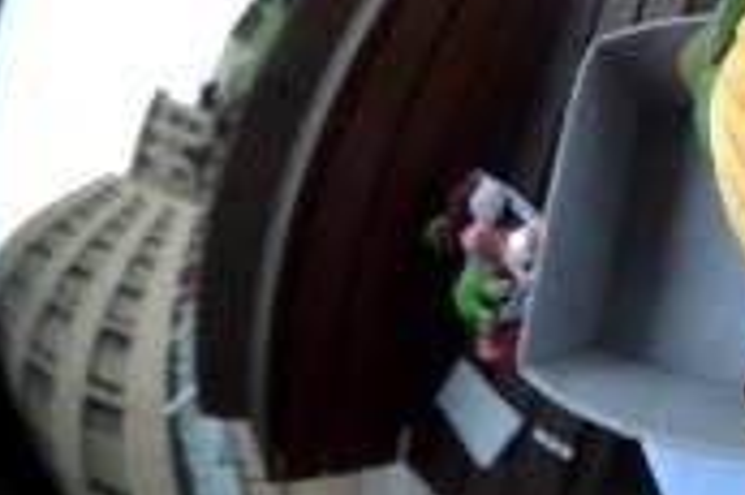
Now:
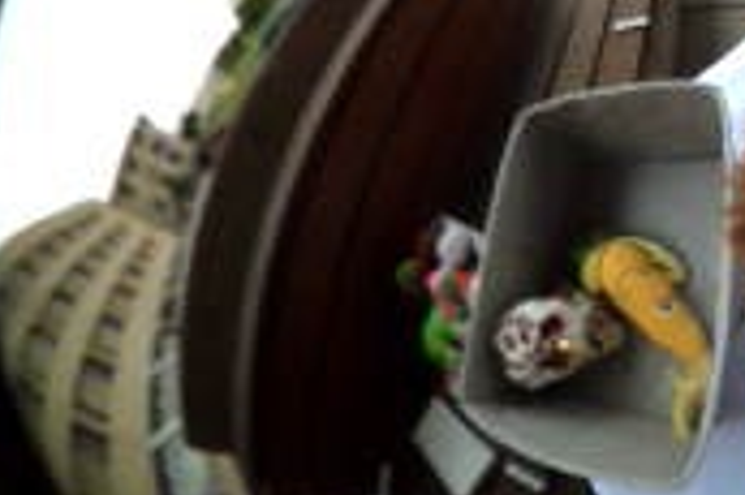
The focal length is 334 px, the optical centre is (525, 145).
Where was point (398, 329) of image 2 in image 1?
[425, 290]
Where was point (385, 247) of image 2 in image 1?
[414, 207]
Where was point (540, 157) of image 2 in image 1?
[610, 89]
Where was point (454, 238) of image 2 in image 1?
[489, 194]
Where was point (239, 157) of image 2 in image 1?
[259, 122]
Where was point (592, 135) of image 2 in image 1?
[662, 68]
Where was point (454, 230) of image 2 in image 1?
[489, 186]
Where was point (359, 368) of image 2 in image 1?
[387, 331]
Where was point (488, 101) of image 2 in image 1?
[521, 58]
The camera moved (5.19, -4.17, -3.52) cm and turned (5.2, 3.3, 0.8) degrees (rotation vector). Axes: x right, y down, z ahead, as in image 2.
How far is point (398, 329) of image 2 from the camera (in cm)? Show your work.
Same point in image 1: (425, 290)
Lens distortion: too large to triangulate
Estimated depth ~ 92.9 cm
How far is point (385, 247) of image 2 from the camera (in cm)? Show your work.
Same point in image 1: (414, 207)
Lens distortion: too large to triangulate
Estimated depth ~ 94.5 cm
